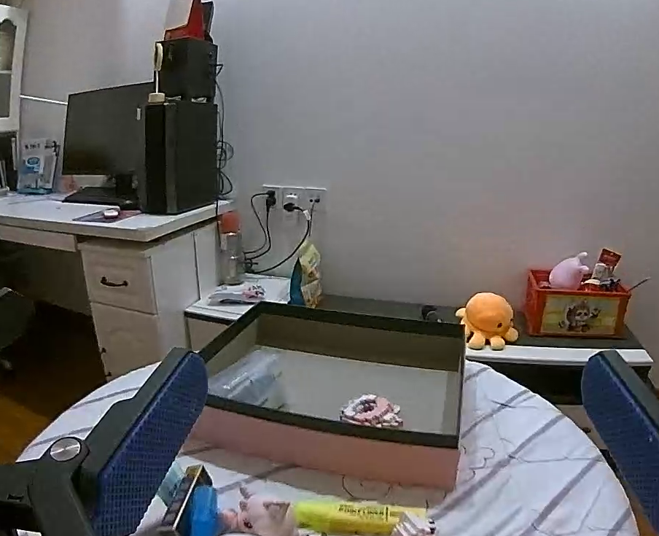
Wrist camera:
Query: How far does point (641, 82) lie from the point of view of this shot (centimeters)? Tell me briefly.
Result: Point (641, 82) lies at roughly 113.2 centimeters from the camera.
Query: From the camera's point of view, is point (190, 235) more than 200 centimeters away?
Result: No
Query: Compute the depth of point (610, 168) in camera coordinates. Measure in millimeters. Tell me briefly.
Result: The z-distance from the camera to point (610, 168) is 1247 millimeters.
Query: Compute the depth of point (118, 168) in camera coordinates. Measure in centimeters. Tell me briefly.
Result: The z-distance from the camera to point (118, 168) is 158.4 centimeters.
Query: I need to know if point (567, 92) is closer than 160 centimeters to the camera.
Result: Yes
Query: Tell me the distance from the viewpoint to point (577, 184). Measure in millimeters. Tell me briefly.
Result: The distance between the lens and point (577, 184) is 1294 millimeters.
